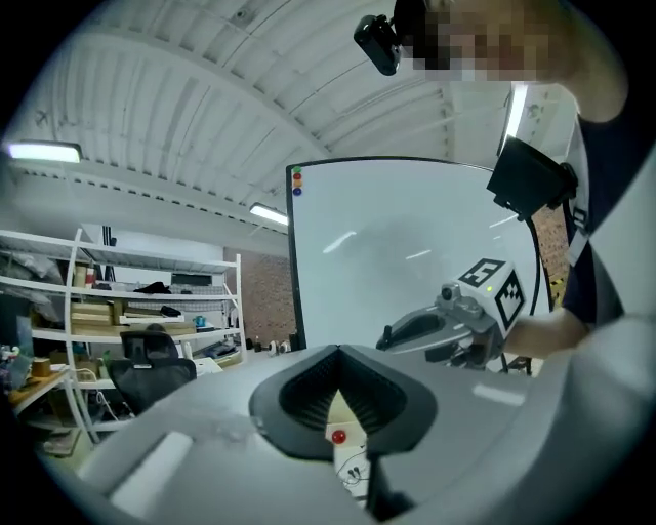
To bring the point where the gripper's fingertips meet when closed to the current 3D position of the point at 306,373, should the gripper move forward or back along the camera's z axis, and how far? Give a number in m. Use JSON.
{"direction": "back", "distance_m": 0.040}

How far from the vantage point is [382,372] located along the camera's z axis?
68 millimetres

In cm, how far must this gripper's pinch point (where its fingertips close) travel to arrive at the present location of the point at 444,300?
16.5

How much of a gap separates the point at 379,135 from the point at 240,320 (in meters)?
2.760

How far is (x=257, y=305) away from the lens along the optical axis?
4299 millimetres

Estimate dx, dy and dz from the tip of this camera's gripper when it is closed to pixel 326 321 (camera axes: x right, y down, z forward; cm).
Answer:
(-2.3, 9.0, 27.9)

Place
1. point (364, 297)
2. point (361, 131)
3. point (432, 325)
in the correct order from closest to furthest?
point (432, 325) < point (364, 297) < point (361, 131)

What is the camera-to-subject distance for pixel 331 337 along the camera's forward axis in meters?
0.379

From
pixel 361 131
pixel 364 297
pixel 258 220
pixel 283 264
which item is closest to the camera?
pixel 364 297

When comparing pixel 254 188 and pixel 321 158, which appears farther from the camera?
pixel 254 188

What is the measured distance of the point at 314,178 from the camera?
48.7 centimetres

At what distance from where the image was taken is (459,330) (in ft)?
0.448

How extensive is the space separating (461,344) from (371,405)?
0.446 ft

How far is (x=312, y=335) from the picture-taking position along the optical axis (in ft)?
1.246

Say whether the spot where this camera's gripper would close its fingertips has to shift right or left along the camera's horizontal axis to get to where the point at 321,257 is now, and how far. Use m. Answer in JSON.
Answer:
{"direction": "left", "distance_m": 0.038}

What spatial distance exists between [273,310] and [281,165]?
350.2 centimetres

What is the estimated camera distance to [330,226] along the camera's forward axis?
44.7 centimetres

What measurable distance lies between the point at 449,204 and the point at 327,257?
1.576 feet

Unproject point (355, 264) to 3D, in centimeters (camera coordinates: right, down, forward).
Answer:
(6.3, -0.6, 42.1)

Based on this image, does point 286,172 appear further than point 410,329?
Yes

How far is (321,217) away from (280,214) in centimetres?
175.3

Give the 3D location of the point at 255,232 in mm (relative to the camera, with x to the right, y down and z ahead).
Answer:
(-1490, -662, 2805)

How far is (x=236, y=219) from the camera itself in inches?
100.21

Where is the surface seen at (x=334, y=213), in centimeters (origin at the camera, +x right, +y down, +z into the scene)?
(0.7, -15.9, 45.6)

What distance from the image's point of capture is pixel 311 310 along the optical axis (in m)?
0.395

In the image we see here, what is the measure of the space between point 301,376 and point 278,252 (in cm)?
347.2
